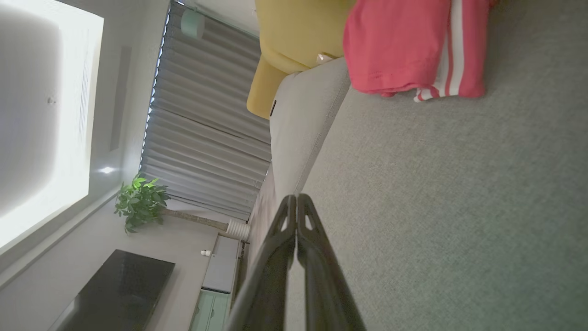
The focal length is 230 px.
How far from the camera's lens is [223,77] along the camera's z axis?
11.400 feet

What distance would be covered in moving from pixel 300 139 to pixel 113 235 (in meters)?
3.353

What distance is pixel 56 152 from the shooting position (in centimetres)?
237.1

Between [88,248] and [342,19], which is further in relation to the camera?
[88,248]

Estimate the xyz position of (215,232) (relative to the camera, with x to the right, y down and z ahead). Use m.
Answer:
(-1.318, 0.831, 3.774)

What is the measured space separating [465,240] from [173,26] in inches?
164.85

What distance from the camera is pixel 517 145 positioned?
0.406ft

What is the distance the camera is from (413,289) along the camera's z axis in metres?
0.157

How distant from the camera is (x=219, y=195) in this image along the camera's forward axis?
4.239 meters

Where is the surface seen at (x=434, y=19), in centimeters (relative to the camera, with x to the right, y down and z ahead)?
(9.8, -11.4, 15.1)

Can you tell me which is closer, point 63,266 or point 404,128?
point 404,128

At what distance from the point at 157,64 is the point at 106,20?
841mm

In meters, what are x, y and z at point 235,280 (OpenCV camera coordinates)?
(-0.693, 1.155, 2.664)

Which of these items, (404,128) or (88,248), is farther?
(88,248)

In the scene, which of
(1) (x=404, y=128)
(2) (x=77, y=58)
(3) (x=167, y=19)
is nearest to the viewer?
(1) (x=404, y=128)

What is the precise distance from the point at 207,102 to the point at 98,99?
4.564 feet

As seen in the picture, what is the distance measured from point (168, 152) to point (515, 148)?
4354 mm

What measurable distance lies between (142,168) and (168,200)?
2.326 feet

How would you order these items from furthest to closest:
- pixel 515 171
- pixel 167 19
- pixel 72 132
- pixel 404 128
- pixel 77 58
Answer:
pixel 167 19 → pixel 72 132 → pixel 77 58 → pixel 404 128 → pixel 515 171

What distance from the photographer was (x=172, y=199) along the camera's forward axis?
4.088 m

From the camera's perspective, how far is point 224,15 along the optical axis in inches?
106.37

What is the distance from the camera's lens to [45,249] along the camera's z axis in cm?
233.8

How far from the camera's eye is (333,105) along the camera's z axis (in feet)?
1.996
